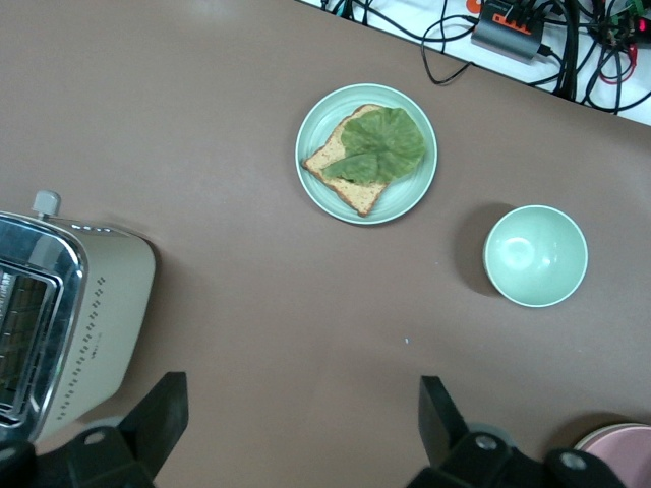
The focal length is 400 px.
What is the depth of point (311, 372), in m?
0.57
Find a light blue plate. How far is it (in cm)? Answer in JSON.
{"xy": [405, 192], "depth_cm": 56.7}
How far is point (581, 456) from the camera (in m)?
0.10
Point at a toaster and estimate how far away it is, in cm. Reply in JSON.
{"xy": [75, 279], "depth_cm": 40.7}
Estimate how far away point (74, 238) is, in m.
0.42
